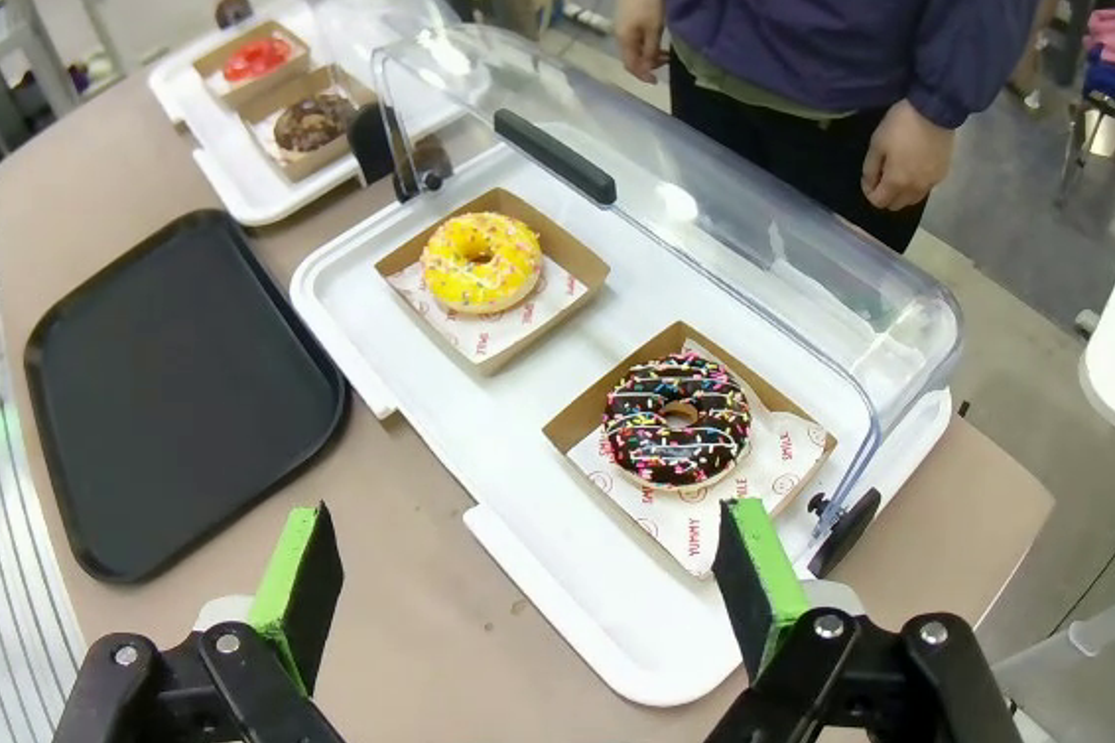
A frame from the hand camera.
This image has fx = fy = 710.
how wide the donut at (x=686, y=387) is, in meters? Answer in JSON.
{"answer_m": 0.09}
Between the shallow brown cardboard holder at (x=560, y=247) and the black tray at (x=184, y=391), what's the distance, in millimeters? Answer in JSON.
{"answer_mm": 336}
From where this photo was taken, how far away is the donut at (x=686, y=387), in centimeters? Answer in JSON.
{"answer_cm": 45}
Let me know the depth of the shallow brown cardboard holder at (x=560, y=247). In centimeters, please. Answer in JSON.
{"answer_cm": 56}
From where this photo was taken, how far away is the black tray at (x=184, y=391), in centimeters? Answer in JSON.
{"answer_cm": 53}
